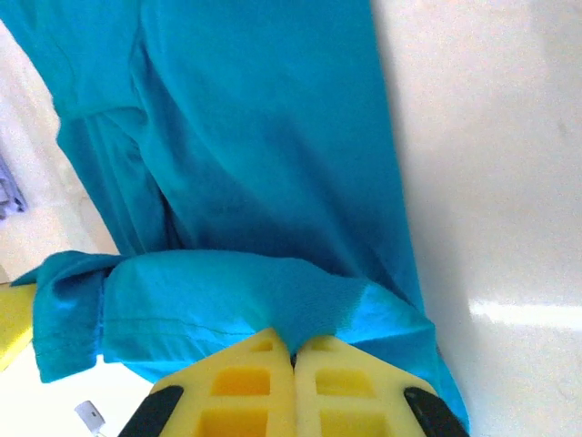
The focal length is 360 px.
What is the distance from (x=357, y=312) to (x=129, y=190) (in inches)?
6.14

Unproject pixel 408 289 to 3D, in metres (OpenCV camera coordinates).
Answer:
(0.047, 0.028, 0.141)

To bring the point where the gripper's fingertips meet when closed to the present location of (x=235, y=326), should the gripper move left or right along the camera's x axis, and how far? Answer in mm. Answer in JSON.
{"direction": "left", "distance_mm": 22}

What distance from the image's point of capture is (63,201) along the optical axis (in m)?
0.316

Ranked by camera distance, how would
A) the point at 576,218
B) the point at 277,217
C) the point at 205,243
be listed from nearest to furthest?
the point at 576,218
the point at 277,217
the point at 205,243

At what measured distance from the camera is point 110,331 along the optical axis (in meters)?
0.181

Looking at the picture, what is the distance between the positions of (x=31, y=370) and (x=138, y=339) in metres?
0.645

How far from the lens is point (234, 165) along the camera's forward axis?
147 mm

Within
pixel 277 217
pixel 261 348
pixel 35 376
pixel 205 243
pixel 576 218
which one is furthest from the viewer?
pixel 35 376

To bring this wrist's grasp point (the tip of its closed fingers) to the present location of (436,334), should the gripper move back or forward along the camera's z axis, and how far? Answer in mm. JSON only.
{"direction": "forward", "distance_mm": 39}

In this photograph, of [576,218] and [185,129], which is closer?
[576,218]

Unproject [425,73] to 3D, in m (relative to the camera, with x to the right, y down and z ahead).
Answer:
(0.042, -0.045, 0.110)

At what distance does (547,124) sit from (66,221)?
36.4 cm

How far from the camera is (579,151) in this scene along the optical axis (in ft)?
0.314

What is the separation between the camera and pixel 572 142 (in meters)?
0.096

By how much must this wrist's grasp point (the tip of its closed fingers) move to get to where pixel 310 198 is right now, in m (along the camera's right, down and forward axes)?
(0.007, -0.041, 0.048)

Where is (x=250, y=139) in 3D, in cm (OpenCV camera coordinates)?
(-1.5, -3.1, 14.1)

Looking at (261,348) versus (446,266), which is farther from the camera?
(446,266)

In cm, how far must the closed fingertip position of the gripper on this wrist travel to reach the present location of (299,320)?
0.7

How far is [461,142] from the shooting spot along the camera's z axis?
4.40 inches

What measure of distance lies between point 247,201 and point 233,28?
0.222 ft

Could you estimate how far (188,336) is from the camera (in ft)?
0.510

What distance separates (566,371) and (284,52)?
147 mm

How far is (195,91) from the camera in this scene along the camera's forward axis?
0.140 m

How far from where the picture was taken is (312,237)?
5.81 inches

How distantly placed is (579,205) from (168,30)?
14.7 cm

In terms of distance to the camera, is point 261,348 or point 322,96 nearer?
point 261,348
